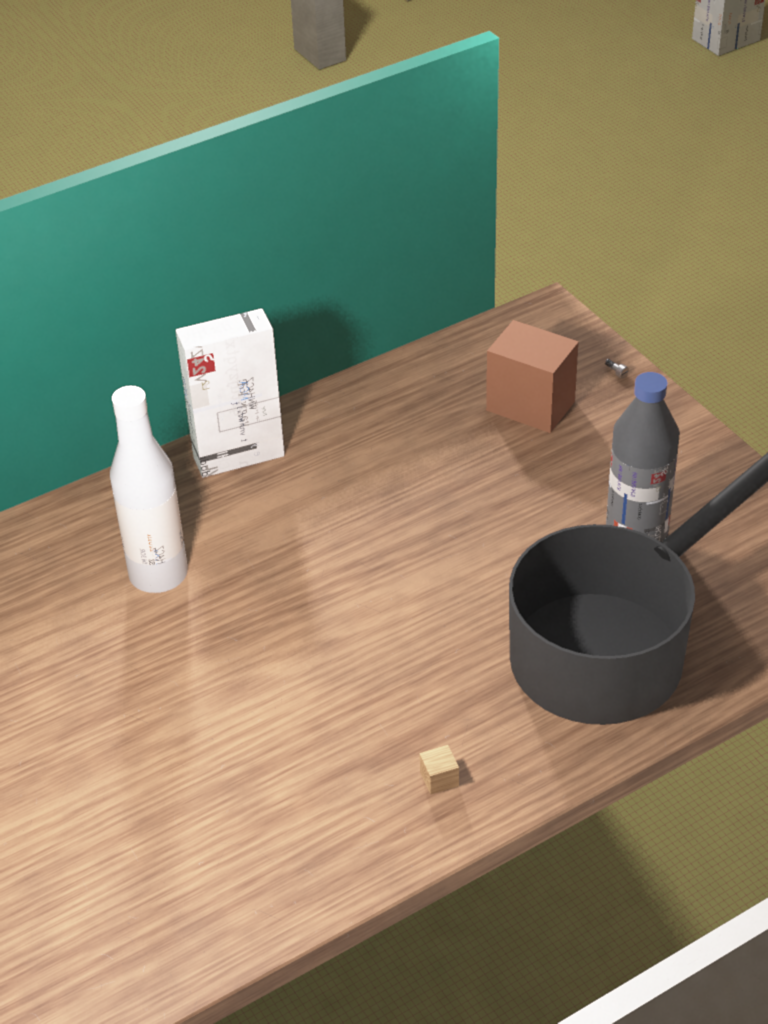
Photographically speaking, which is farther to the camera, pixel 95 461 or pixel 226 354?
pixel 95 461

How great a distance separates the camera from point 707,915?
2.427 metres

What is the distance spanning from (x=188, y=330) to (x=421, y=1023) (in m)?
1.029

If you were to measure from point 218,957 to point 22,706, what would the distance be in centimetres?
34.1

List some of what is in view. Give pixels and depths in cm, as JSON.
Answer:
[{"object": "bolt", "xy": [619, 369], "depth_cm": 198.7}]

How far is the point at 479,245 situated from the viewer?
2.235 m

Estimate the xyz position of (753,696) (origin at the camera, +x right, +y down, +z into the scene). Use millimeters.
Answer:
(344, 172, 1660)

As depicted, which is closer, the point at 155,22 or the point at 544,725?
the point at 544,725

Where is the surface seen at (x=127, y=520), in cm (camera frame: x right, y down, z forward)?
(-24.7, 0.8, 171.6)

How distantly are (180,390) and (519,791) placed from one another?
744 mm

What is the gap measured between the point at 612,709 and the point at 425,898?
0.818ft

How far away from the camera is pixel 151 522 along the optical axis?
1713mm

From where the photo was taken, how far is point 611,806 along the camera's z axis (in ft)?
8.406

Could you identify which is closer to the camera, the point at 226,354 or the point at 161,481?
the point at 161,481

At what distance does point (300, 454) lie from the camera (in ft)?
6.303

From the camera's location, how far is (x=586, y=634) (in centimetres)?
171.7

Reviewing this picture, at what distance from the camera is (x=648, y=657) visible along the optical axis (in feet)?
5.200

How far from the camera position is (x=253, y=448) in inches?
74.66
